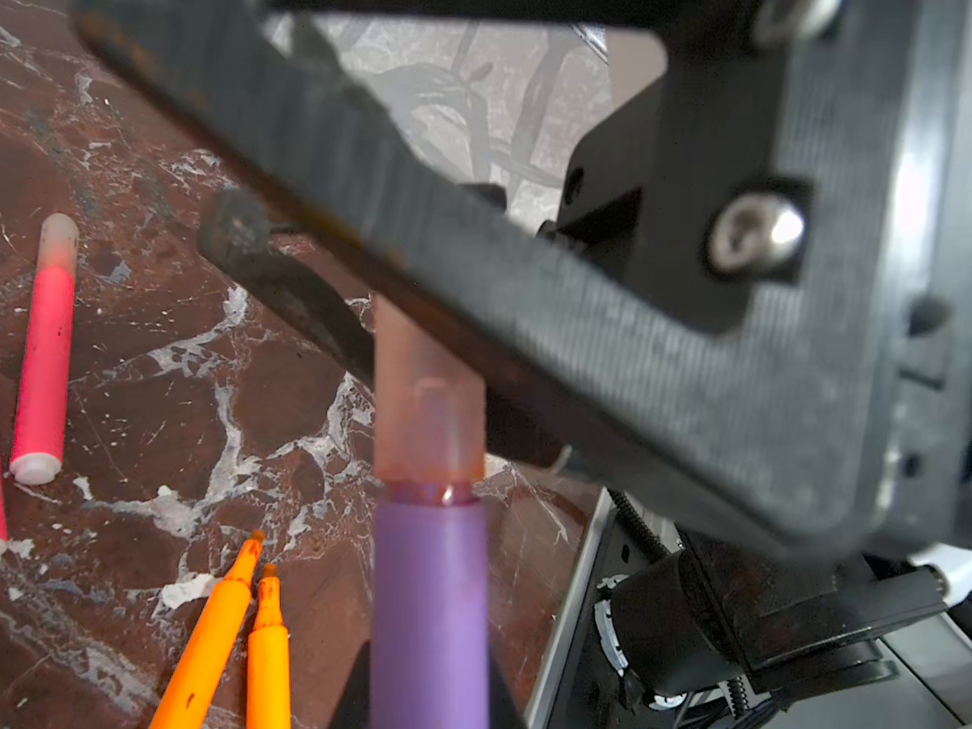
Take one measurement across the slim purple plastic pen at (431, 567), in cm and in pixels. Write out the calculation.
True span ≈ 1.4 cm
Edges: (373, 568), (486, 567)
Span in the image = √((486 − 373)² + (568 − 567)²) = 113 px
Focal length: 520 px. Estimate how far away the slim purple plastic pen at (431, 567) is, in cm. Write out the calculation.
Distance = focal length × true span / span in the image = 520 × 1.4 / 113 = 6.4 cm
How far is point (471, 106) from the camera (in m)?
0.56
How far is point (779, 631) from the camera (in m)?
0.22
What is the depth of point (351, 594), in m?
0.24
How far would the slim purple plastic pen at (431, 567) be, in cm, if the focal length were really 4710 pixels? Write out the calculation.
Distance = focal length × true span / span in the image = 4710 × 1.4 / 113 = 58.4 cm
